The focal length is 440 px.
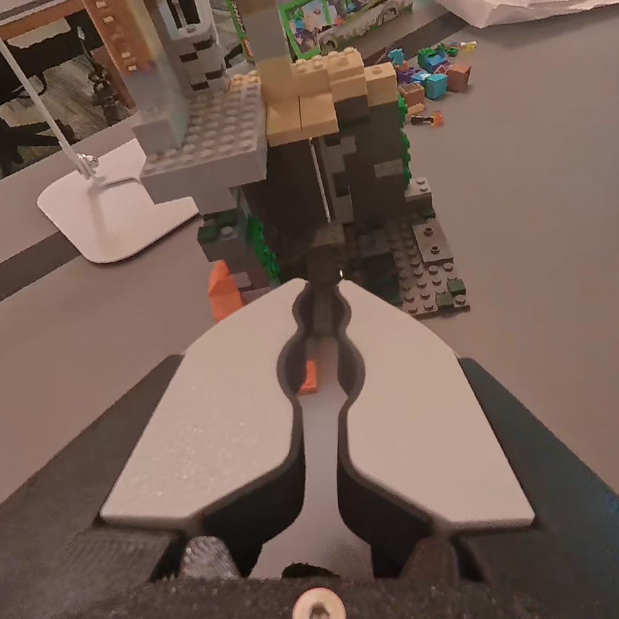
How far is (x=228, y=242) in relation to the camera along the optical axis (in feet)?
0.591

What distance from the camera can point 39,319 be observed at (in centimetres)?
28.7

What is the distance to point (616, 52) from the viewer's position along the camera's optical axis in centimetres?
35.2

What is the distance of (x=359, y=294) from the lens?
0.381 feet

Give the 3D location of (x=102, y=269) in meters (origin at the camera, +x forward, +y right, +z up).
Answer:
(0.309, -0.141, 0.026)

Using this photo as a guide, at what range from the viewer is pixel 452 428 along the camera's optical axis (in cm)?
7.7

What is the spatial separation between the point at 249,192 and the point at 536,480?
0.186 meters

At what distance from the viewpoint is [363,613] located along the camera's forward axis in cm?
4.9

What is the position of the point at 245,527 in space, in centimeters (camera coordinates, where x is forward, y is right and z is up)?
(6.8, -1.0, -3.4)

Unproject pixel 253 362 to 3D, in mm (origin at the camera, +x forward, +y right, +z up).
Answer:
(93, -11, -11)

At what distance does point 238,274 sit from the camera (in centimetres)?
21.6

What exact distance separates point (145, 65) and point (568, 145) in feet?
0.864

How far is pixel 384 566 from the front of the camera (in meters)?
0.151

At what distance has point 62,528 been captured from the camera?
0.062 meters
